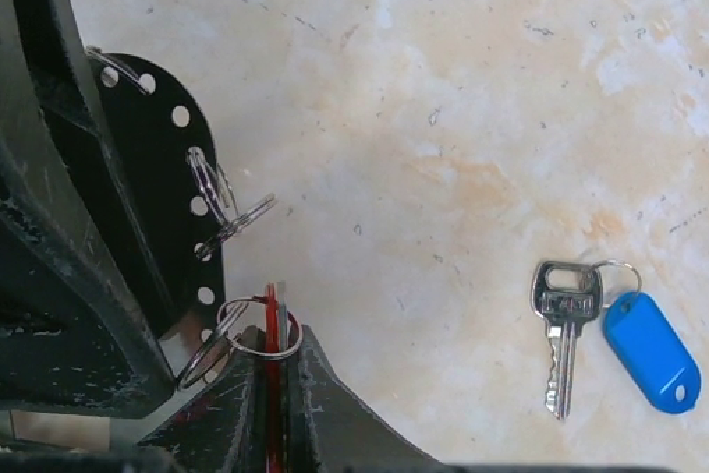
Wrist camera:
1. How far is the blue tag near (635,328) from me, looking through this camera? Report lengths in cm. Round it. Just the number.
20
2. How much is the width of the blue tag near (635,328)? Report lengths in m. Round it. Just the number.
0.02
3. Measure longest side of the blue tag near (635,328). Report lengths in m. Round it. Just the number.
0.05
